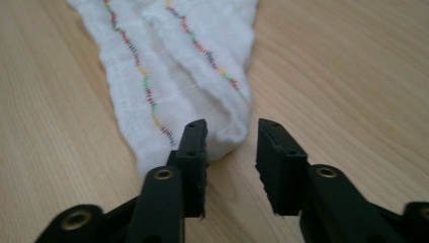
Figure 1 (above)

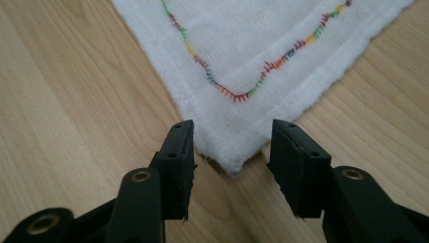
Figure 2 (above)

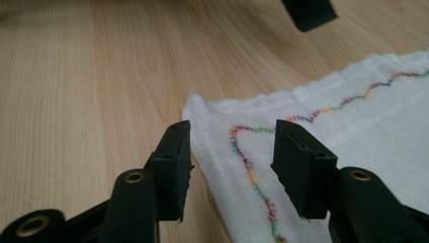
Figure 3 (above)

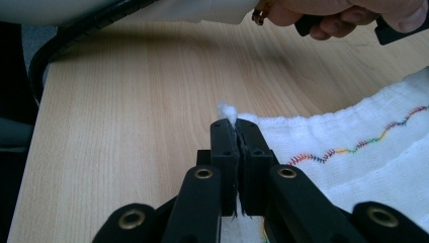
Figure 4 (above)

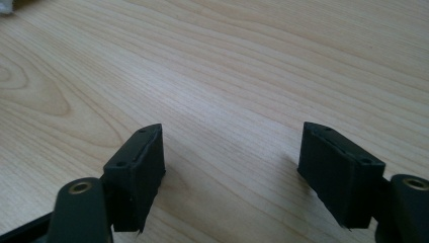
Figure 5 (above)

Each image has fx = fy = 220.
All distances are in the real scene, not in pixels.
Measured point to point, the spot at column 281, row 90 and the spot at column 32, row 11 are 197 mm apart.
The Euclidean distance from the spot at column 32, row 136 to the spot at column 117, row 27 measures 93 mm.
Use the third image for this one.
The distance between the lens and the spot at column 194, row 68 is 185 mm.
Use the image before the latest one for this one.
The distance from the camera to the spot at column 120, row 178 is 150 mm.
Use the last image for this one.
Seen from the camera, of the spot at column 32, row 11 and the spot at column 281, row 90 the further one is the spot at column 32, row 11.
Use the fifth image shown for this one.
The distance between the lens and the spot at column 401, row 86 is 136 mm.
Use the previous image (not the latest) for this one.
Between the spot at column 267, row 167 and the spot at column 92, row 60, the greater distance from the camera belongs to the spot at column 92, row 60.
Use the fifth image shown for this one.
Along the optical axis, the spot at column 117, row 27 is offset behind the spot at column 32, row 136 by 46 mm.
